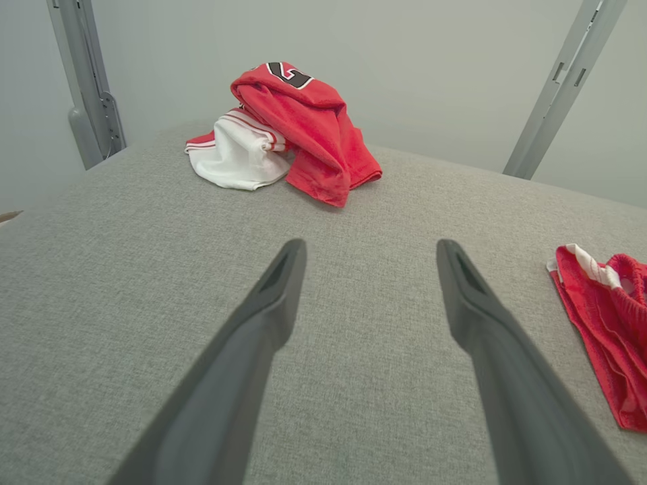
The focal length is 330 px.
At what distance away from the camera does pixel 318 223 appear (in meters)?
0.295

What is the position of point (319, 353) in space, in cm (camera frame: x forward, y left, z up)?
(20.8, 0.2, -6.9)

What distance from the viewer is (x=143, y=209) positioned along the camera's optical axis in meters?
0.296

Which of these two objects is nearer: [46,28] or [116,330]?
[116,330]

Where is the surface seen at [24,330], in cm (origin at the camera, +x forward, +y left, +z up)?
(20.6, 17.6, -5.2)

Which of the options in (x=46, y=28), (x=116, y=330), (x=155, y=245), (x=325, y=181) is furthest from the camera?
(x=46, y=28)

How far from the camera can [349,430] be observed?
17.9cm

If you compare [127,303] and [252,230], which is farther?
[252,230]

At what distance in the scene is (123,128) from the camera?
0.869 m

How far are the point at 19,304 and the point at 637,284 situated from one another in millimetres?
421

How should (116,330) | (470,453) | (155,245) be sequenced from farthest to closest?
1. (155,245)
2. (116,330)
3. (470,453)

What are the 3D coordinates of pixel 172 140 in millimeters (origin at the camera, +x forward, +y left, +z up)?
(416, 184, 126)

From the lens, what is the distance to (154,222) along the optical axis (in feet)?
0.926

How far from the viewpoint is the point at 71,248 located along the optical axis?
256mm

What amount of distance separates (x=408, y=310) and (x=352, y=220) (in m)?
0.104

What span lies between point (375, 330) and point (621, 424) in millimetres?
163

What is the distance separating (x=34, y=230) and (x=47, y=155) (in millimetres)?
510

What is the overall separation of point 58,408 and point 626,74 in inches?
36.65

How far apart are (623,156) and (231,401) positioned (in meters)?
0.935

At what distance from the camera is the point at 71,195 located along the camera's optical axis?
12.47 inches

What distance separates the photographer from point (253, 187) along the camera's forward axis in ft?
1.057

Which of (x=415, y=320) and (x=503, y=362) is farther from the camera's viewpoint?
(x=415, y=320)

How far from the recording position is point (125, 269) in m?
0.244
